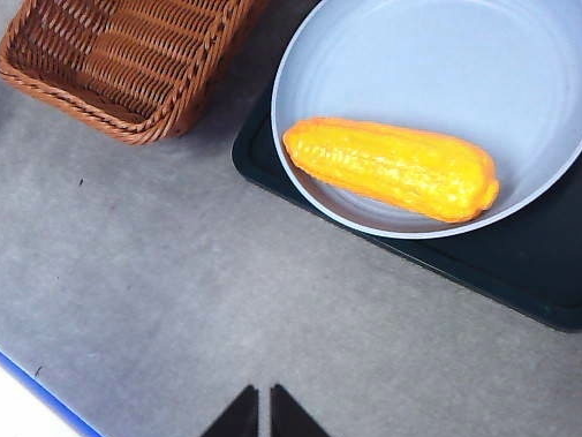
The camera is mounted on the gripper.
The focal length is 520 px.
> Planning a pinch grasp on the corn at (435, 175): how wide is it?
about 43 millimeters
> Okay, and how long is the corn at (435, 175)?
about 132 millimeters
